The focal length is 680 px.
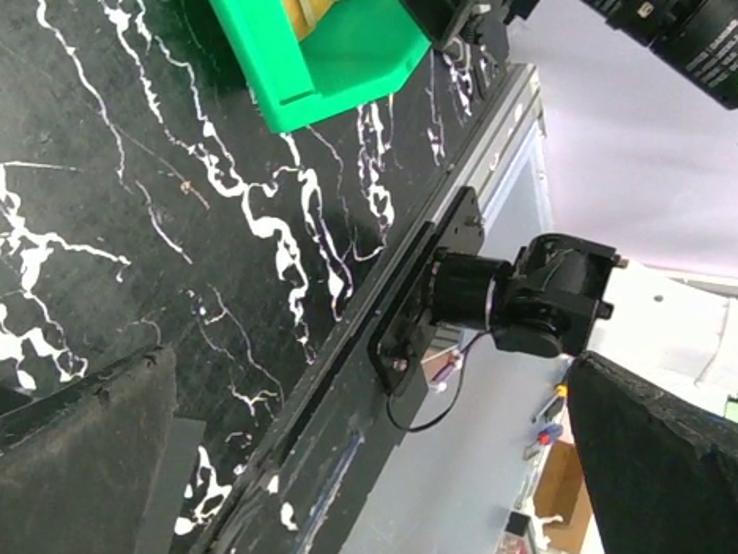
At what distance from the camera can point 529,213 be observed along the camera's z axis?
78.7 cm

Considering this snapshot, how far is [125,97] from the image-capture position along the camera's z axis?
299 millimetres

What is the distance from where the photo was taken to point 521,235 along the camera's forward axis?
30.54 inches

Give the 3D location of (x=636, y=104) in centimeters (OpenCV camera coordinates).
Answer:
(28.1, -18.1, 70.9)

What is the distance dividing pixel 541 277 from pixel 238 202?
0.243 meters

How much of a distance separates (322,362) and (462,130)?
263 mm

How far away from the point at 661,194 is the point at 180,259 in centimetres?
62.0

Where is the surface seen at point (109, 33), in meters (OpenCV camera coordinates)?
(-0.109, -0.102, 0.288)

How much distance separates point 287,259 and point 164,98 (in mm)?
131

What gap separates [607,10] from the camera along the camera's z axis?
30.6cm

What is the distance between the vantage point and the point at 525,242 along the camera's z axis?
79.4 cm

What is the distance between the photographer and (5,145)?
0.844ft

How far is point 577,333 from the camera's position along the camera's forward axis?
49.0 centimetres

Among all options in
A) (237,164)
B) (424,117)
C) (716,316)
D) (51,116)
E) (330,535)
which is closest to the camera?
(51,116)

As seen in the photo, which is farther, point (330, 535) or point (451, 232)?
point (451, 232)

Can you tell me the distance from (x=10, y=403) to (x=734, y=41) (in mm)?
333

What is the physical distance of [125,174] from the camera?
305 mm

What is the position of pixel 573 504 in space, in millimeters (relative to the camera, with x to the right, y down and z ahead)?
(686, 760, 2266)

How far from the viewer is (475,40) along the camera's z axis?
59.4 centimetres

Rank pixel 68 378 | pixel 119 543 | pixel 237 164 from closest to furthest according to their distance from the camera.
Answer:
pixel 119 543 < pixel 68 378 < pixel 237 164

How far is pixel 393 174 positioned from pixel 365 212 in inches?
1.77

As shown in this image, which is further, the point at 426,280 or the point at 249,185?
the point at 426,280

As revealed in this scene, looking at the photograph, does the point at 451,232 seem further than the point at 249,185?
Yes
